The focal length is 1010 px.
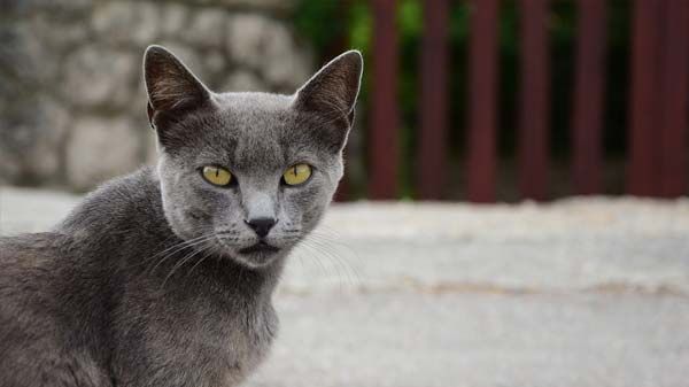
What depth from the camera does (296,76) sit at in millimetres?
7121

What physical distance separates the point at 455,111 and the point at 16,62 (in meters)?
4.91

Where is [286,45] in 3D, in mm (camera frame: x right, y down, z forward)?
(-408, -1041, 7102)

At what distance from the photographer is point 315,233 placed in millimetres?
2686

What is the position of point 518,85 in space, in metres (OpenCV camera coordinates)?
(1.70, -1.06, 9.89)

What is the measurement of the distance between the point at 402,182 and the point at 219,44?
86.3 inches

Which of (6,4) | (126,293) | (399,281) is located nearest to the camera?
(126,293)

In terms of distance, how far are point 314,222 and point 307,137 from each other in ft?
0.71

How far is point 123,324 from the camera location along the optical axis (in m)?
2.30

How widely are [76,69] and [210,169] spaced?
4.46 meters

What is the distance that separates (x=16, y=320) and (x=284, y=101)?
0.86 metres

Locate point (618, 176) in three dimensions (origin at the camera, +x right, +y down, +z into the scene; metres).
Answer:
(2.64, -0.17, 9.73)

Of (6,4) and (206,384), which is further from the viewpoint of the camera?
(6,4)

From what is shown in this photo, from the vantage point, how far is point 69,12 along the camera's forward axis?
6539 millimetres

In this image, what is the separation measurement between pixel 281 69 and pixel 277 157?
468 centimetres

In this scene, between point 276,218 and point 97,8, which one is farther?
point 97,8

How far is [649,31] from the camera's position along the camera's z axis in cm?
629

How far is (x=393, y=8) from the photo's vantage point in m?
6.23

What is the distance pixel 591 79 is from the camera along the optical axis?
6.35 meters

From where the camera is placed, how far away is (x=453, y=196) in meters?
9.59

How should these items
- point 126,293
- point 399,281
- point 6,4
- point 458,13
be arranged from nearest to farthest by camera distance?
point 126,293 < point 399,281 < point 6,4 < point 458,13

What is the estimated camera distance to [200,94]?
2.46m

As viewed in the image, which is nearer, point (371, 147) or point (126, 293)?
point (126, 293)
